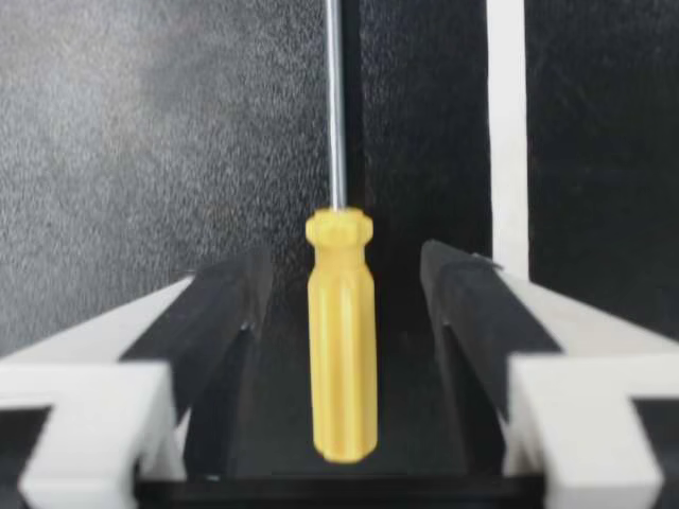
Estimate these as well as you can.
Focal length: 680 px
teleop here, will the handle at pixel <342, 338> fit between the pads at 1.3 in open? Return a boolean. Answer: True
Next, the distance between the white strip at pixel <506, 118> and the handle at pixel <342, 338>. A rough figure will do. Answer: 3 in.
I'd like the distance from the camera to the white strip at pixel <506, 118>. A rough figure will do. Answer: 7 in.
